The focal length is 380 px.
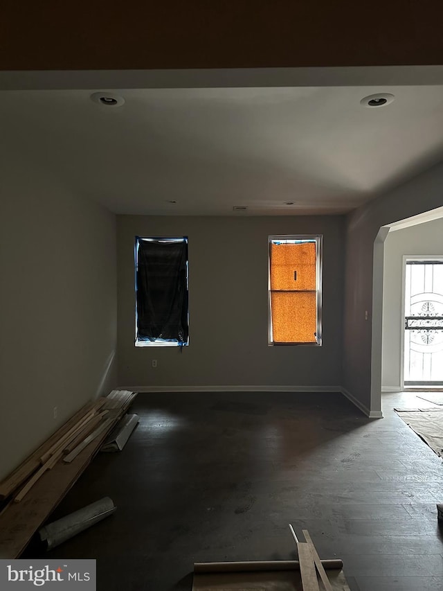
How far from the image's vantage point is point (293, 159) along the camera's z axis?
3.12 m

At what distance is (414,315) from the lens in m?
6.05

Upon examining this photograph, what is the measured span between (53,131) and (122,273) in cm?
331

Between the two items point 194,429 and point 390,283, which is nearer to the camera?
point 194,429

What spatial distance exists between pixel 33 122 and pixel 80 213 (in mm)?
1875

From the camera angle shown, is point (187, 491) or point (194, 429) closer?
point (187, 491)

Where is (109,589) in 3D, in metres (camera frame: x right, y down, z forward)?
(-0.59, 1.55, 2.01)

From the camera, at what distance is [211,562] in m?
2.21

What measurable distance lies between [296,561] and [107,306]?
394cm

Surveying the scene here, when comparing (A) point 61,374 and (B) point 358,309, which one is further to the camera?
(B) point 358,309

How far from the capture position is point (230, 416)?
15.4ft

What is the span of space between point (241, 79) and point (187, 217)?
4.37 meters

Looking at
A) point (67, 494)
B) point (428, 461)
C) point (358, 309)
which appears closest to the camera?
point (67, 494)

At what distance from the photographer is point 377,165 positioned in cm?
325

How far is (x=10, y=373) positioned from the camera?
282 cm

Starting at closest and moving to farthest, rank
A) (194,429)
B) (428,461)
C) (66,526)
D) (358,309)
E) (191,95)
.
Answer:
(191,95), (66,526), (428,461), (194,429), (358,309)

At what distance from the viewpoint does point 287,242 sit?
5.86m

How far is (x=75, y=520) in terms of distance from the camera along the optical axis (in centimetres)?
245

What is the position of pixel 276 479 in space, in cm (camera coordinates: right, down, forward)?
(45, 152, 316)

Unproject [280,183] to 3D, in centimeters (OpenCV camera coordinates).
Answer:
(60, -114, 389)

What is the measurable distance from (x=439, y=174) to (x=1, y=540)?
398cm

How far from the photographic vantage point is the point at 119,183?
3.87 meters

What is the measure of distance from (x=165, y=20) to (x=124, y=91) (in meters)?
0.69
